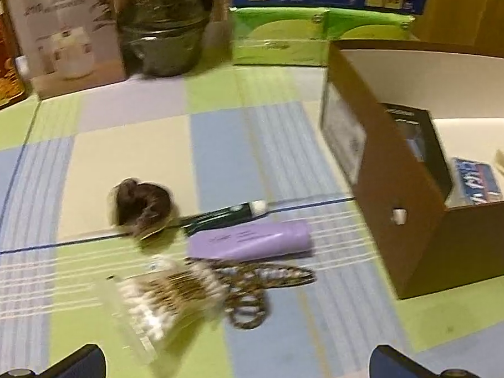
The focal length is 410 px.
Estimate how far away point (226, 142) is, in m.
0.464
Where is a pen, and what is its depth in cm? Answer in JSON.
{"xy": [224, 218], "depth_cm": 39.0}
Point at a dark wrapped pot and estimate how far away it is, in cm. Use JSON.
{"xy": [166, 1], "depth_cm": 45.2}
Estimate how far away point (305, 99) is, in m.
0.514
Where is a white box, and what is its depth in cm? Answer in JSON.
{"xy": [64, 29], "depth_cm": 45.3}
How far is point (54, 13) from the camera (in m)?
0.430
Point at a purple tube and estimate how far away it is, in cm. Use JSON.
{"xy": [252, 245], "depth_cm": 35.8}
